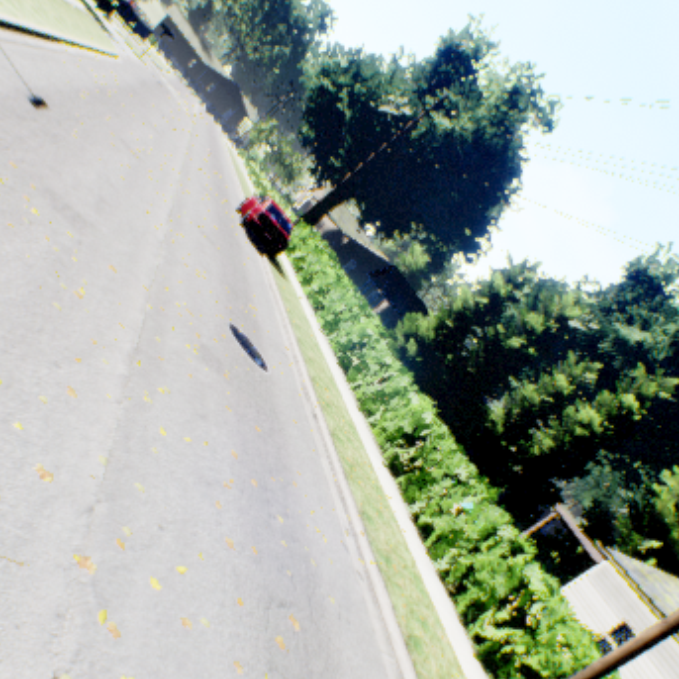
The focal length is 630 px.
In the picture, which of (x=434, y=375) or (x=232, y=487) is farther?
(x=434, y=375)

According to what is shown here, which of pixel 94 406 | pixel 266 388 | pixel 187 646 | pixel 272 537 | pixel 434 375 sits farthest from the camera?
pixel 434 375

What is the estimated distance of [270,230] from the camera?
25.5 m

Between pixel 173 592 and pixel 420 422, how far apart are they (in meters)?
14.0

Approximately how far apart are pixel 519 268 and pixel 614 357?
605 inches

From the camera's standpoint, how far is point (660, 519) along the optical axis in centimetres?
4698

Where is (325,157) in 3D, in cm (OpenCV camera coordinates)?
(-127, -1508, 5615)

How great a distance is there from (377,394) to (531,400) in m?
31.4

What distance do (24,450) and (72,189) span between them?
595 centimetres

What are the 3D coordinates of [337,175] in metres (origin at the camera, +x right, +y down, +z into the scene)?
(-0.26, -13.79, 56.90)

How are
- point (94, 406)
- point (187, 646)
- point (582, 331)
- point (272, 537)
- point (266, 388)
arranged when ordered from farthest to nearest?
point (582, 331) > point (266, 388) > point (272, 537) > point (94, 406) > point (187, 646)

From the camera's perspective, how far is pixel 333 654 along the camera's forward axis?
5.71 m

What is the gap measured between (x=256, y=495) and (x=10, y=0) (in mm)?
13279

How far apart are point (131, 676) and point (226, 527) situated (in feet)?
7.70

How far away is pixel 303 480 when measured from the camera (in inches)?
351

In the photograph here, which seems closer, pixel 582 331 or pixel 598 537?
pixel 598 537

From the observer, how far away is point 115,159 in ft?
42.8

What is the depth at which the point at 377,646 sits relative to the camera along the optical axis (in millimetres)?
6849

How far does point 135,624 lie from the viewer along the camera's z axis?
11.9 ft

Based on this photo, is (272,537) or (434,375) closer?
(272,537)

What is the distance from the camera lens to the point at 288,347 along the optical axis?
1579 centimetres

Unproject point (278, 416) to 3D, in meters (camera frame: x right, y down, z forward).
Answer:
(-1.00, 1.29, 10.13)

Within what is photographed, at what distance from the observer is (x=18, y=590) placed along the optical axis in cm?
305
